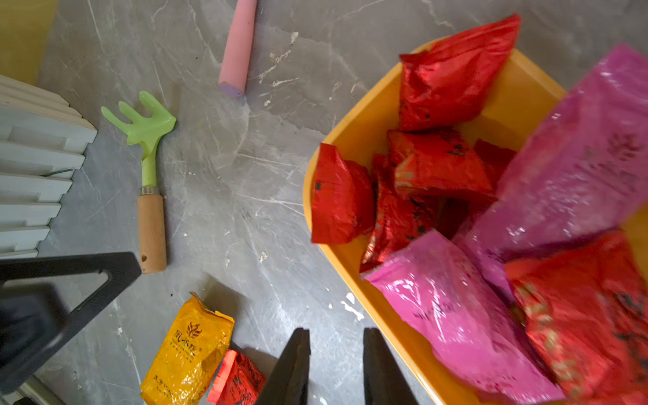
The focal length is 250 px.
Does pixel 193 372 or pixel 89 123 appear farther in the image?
pixel 89 123

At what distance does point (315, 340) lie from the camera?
239 mm

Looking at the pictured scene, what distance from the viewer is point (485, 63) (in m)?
0.125

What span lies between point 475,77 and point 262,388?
0.161m

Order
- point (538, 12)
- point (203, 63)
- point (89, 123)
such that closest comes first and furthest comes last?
point (538, 12) → point (203, 63) → point (89, 123)

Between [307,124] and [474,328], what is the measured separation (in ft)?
0.670

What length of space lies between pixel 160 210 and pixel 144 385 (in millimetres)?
163

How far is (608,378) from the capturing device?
0.404 feet

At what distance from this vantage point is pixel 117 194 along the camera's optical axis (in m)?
0.317

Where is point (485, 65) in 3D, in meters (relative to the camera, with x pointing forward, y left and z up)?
(0.126, -0.085, 0.067)

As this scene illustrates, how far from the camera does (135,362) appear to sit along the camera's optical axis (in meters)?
0.301

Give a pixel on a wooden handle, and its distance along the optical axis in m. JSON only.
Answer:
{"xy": [152, 232], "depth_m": 0.274}

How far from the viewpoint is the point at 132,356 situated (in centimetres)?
30.2

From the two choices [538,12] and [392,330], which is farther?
[538,12]

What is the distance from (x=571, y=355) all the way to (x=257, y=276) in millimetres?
240

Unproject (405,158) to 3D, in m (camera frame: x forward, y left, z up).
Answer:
(0.162, -0.054, 0.027)

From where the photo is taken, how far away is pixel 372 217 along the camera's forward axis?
17.6cm

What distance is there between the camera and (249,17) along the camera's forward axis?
0.254 meters
